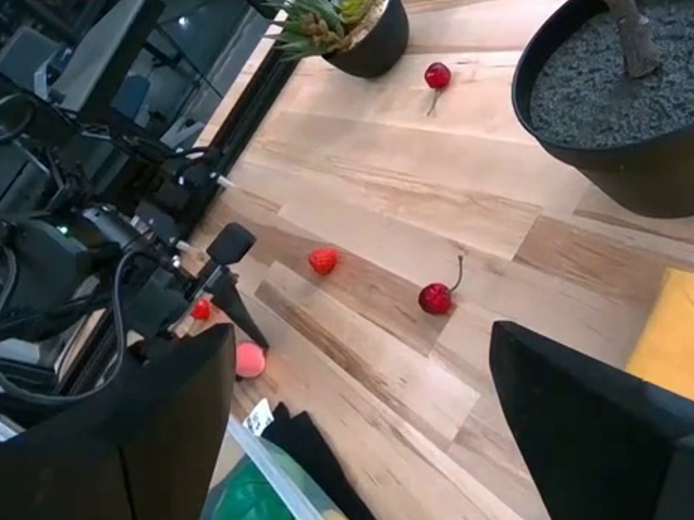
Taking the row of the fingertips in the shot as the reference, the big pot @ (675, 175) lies above it.
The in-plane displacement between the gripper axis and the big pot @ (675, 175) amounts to 152 mm right and 14 mm up.
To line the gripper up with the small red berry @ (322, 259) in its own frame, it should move 14 mm left and 99 mm down.
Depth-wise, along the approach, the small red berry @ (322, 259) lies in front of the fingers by 317 mm.
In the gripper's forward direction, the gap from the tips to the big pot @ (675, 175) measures 129 mm.
